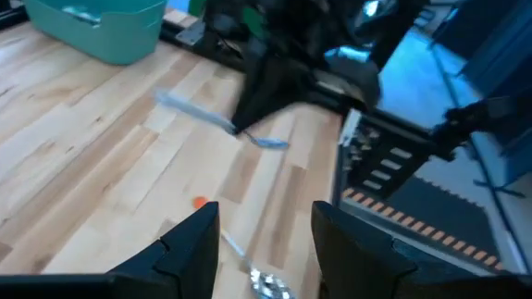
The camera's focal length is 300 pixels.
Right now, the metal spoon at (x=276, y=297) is 30.8 centimetres from the gripper tips.
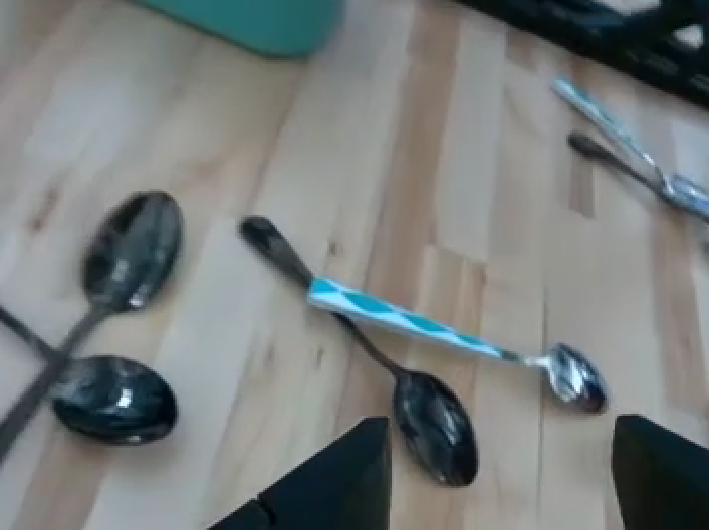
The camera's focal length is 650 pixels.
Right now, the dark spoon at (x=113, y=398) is 23.7 centimetres from the gripper tips.
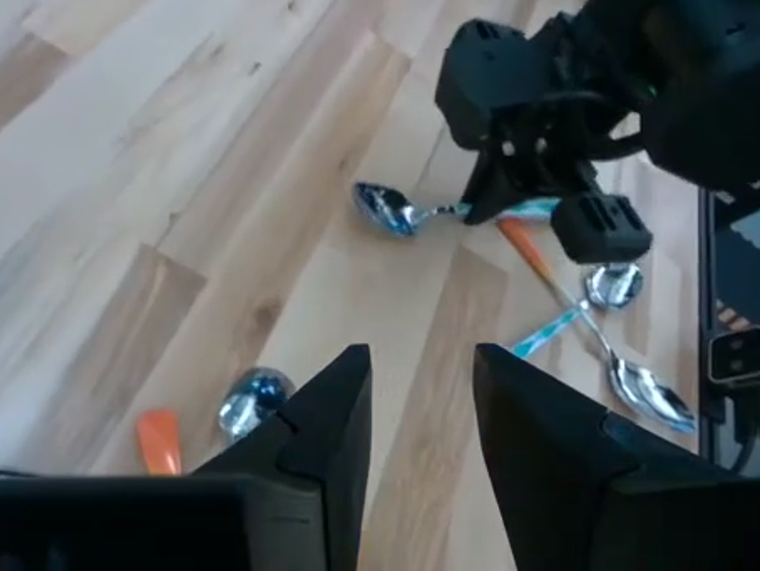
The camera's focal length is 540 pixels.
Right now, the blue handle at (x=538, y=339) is 28.6 centimetres from the gripper tips.
